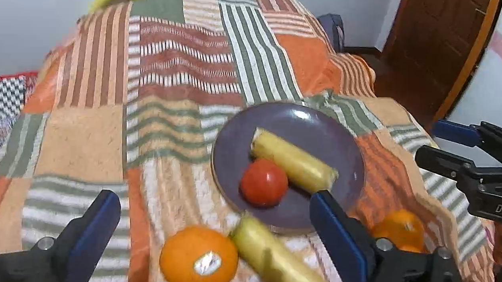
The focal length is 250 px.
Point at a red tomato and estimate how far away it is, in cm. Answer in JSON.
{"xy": [263, 183], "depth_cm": 22.7}
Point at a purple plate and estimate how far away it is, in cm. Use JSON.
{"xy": [346, 142], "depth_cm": 29.5}
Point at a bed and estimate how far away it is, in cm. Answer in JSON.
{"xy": [87, 142], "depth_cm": 28.7}
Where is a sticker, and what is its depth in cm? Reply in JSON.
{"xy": [207, 263], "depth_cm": 16.2}
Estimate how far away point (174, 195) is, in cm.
24.0
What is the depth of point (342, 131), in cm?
30.6
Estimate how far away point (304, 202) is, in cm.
24.7
